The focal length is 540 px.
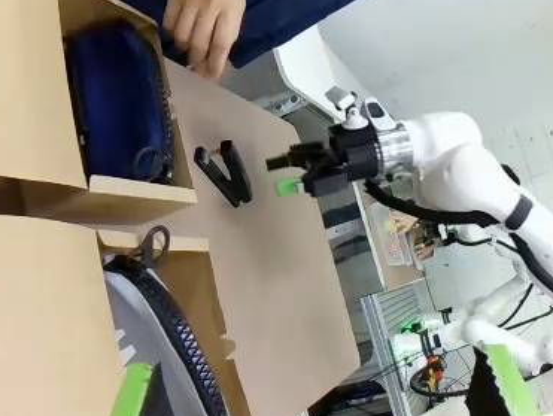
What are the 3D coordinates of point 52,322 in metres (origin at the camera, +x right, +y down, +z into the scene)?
(-0.155, 0.078, 0.347)

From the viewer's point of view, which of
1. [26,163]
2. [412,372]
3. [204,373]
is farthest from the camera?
[412,372]

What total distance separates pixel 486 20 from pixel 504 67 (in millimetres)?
389

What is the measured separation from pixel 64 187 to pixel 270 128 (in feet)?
2.399

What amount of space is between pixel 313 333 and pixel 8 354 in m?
0.756

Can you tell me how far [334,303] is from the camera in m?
1.154

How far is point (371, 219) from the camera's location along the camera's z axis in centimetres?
211.1

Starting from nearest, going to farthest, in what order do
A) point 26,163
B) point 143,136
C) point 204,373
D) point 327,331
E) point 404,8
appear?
1. point 26,163
2. point 204,373
3. point 143,136
4. point 327,331
5. point 404,8

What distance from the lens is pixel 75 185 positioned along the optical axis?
0.430 metres

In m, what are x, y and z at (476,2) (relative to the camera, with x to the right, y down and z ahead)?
(1.196, -1.255, 2.961)

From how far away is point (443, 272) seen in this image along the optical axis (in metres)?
3.128

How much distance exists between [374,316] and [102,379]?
68.57 inches

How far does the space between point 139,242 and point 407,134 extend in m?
0.499

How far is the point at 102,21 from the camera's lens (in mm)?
609

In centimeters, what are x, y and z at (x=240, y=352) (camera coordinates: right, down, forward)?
(-5.2, 20.6, 75.2)

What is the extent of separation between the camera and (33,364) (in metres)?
0.315

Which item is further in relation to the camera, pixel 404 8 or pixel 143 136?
pixel 404 8

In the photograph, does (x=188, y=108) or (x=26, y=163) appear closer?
(x=26, y=163)

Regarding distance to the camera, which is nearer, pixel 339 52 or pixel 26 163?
pixel 26 163

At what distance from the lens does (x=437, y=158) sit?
0.824 meters

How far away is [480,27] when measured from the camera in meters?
3.203

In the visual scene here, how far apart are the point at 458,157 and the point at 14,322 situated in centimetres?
66.2

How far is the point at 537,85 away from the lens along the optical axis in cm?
325.2
